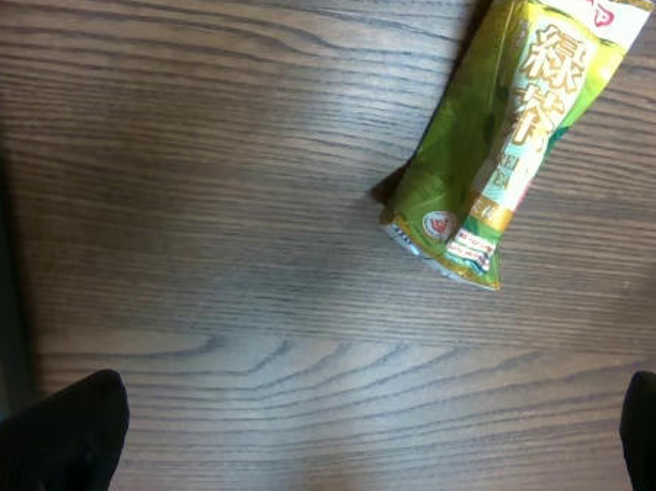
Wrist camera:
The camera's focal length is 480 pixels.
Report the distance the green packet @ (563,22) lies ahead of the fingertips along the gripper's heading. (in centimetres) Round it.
Estimated 12 centimetres.
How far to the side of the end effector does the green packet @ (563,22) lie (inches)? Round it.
Around 3 inches right.
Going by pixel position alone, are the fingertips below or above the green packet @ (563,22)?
In the picture, the fingertips are below the green packet @ (563,22).
